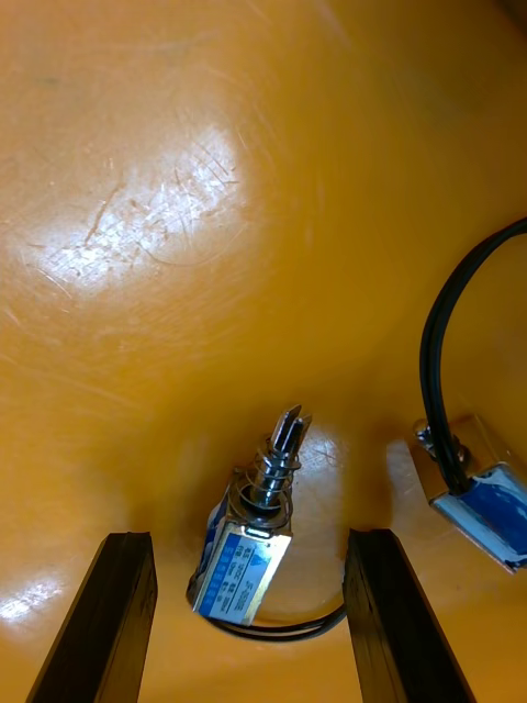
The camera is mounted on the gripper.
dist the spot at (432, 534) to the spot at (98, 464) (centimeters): 8.0
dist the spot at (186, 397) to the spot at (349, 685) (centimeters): 11.5
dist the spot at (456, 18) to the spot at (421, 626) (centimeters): 9.5
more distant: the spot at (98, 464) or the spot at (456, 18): spot at (98, 464)
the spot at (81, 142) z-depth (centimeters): 6.8
